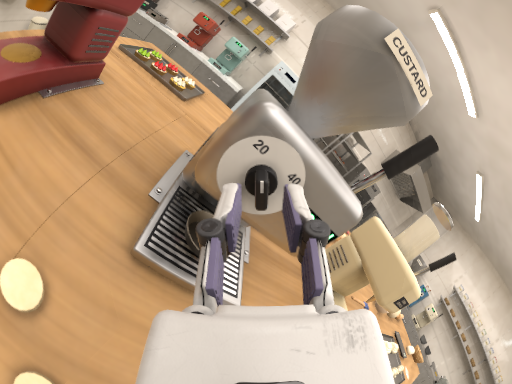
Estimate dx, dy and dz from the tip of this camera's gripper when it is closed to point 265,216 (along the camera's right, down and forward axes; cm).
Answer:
(0.5, 1.2, 6.1)

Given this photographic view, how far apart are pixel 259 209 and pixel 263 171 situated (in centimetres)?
3.0

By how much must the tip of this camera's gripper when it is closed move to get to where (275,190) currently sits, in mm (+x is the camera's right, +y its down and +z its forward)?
(13, -13, 44)

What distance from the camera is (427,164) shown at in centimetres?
303.4

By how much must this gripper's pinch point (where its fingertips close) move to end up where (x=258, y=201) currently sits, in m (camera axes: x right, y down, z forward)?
(-0.003, -0.005, 0.015)

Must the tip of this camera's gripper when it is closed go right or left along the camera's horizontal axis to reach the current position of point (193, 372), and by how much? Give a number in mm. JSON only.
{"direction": "left", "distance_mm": 20}

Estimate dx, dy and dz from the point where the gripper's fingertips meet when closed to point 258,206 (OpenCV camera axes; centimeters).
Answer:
(-0.3, -0.1, 1.8)

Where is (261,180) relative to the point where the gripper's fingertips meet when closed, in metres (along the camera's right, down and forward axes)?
(-0.001, -0.020, 0.007)

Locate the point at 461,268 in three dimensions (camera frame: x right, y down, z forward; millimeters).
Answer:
(4237, 1577, 2325)

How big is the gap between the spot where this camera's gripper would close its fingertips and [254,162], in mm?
48

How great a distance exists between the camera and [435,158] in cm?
272.3

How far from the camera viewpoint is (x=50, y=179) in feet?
0.529

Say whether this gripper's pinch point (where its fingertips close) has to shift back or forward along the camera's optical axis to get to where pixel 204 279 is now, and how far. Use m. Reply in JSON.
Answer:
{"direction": "back", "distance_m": 0.061}

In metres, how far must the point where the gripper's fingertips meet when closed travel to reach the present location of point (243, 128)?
0.067

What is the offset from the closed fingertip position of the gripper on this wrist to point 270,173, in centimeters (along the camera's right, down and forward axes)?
(0.7, -2.7, 2.5)

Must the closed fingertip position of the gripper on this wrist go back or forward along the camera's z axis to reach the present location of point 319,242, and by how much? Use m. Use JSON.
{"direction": "back", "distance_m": 0.043}

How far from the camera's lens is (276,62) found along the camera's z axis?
2.586m

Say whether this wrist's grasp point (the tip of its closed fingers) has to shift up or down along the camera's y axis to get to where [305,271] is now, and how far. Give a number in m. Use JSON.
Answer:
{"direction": "down", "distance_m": 0.028}

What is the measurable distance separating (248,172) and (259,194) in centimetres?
2.6

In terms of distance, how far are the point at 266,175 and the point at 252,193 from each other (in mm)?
27
